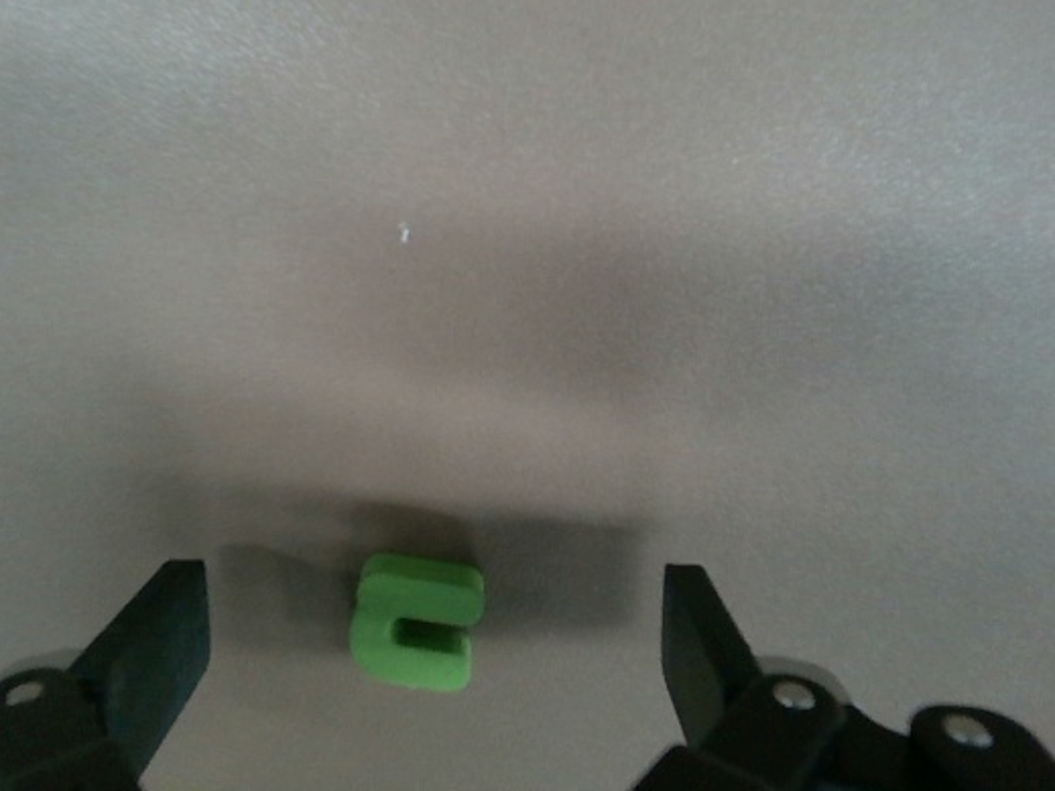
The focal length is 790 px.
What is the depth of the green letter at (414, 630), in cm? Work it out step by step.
Actual span ≈ 2.5 cm
Edge pixels: (405, 686), (426, 558)
Apparent span = √((426 − 405)² + (686 − 558)²) = 130 px
Distance = focal length × actual span ÷ apparent span = 790 × 2.5 ÷ 130 = 15.2 cm
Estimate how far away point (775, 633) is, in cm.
16.0
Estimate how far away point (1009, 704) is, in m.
0.164
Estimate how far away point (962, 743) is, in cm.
9.3
